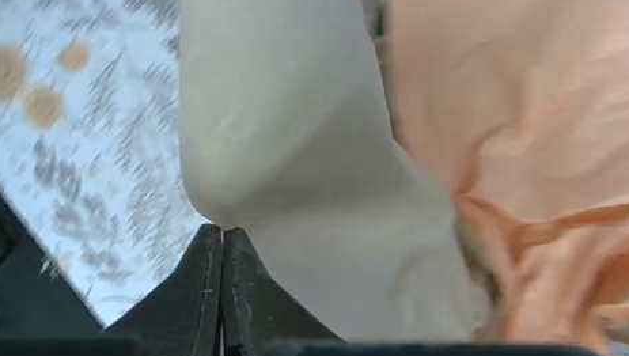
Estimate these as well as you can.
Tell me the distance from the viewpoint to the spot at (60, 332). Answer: About 35.2 centimeters from the camera.
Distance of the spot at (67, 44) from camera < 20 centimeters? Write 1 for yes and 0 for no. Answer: 0
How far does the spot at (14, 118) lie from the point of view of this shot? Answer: Around 36.1 centimeters.
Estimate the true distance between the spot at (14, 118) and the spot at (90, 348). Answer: Looks like 38.0 centimeters.
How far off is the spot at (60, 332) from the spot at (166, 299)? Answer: I'd say 30.3 centimeters.
